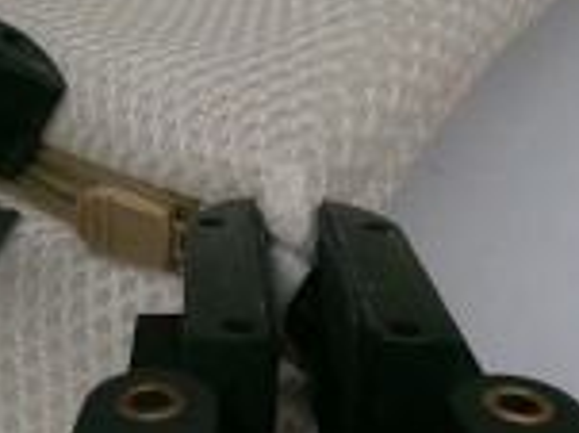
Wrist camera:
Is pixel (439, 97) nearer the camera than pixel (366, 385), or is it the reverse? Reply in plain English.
It looks like pixel (366, 385) is nearer.
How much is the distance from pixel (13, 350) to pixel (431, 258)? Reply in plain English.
The distance is about 8.6 cm.
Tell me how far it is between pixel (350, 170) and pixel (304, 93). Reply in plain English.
1.3 cm
